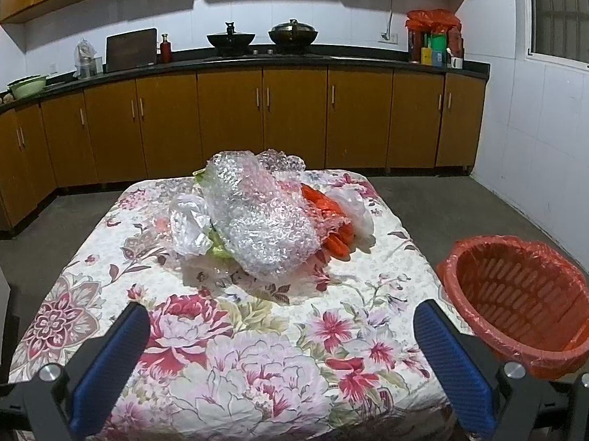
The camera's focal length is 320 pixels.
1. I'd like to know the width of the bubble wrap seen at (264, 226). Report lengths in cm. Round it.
It's about 12 centimetres across.
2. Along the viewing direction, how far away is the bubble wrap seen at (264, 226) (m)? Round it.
0.39 metres.
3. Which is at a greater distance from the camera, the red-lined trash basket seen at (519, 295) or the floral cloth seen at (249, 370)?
The red-lined trash basket is deeper.
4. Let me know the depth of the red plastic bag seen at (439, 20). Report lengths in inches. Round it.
72 inches from the camera.
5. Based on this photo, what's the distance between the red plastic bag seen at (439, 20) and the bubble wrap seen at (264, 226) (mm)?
Estimated: 2386 millimetres.
